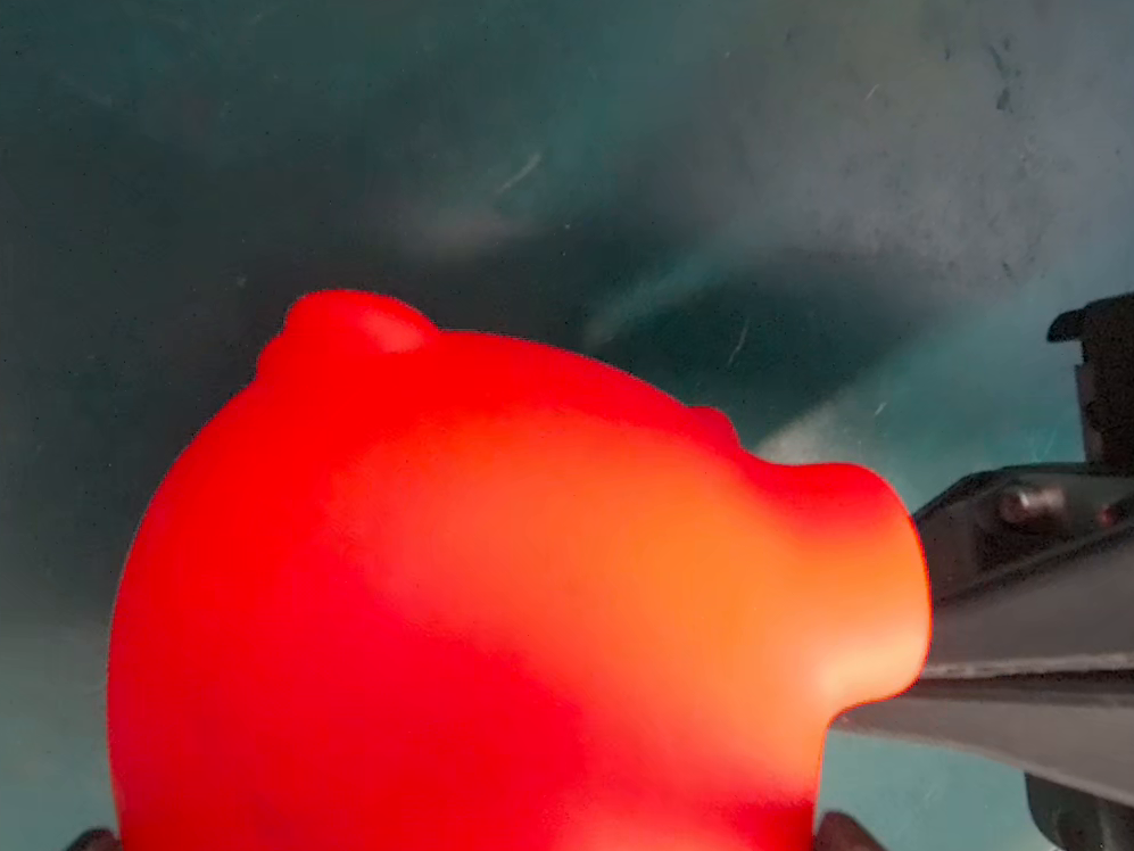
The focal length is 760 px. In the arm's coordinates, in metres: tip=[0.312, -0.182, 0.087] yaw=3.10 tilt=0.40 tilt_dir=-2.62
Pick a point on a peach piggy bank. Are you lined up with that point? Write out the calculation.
Peach piggy bank: at (501, 636)
Where the gripper would land: (463, 802)
Offset right in the picture ≈ 0.002 m
Offset up in the picture ≈ 0.026 m
Picture right, in the arm's axes = (cos(yaw), sin(yaw)) = (cos(3.10), sin(3.10)) = (-0.999, 0.042)
Picture up, in the arm's axes = (-sin(yaw), cos(yaw)) = (-0.042, -0.999)
Move = offset right × picture right + offset up × picture up = 0.002 × (-0.999, 0.042) + 0.026 × (-0.042, -0.999) = (-0.003, -0.026) m
Goal = tip + move = (0.312, -0.182) + (-0.003, -0.026) = (0.309, -0.208) m
Distance to move = √((-0.003)² + (-0.026)²) = 0.026 m
Lined up (within 0.02 m)? 0.026 ≥ 0.02, so no
